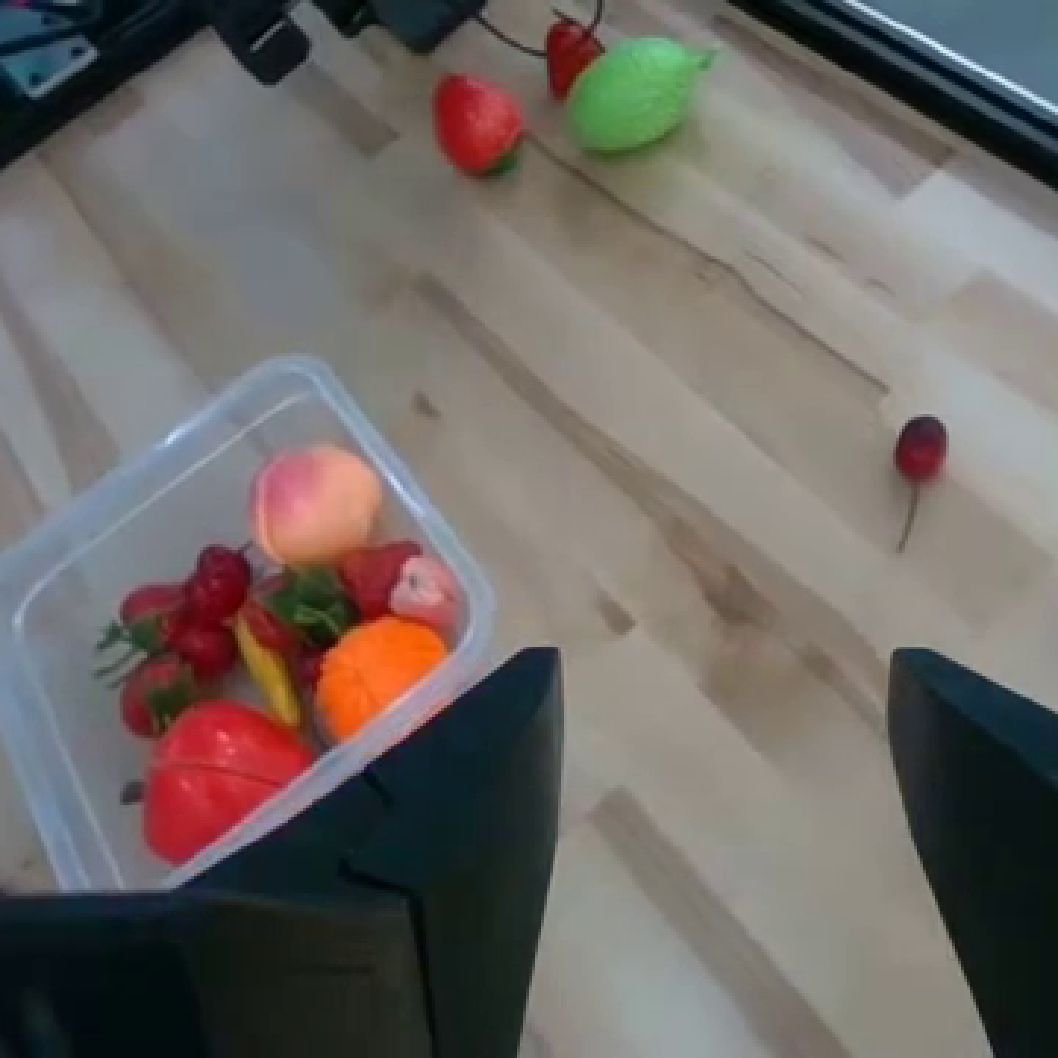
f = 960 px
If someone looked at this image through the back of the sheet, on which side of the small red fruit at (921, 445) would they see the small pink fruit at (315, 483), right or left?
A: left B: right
B
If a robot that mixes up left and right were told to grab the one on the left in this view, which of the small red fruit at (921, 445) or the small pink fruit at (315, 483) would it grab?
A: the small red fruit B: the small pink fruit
A
